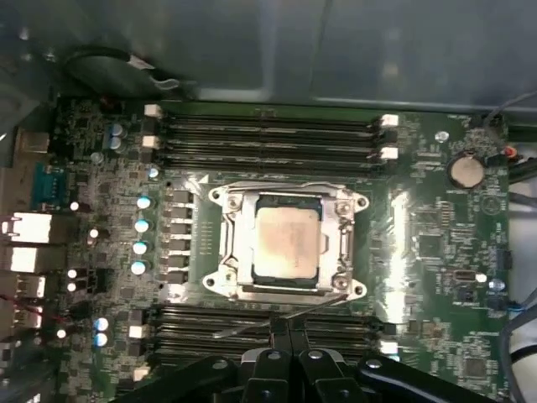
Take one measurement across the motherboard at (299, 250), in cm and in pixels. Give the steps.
Physical size ≈ 28.5 cm
Edge pixels: (65, 250), (508, 250)
Size in the image = 508 - 65 = 443 px
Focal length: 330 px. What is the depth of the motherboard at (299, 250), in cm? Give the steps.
Distance = focal length × physical size / size in the image = 330 × 28.5 / 443 = 21.2 cm
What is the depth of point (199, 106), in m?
0.22
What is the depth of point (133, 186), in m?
0.22
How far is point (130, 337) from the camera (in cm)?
19.4
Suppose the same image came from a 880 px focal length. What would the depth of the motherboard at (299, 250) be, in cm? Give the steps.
Distance = focal length × physical size / size in the image = 880 × 28.5 / 443 = 56.6 cm
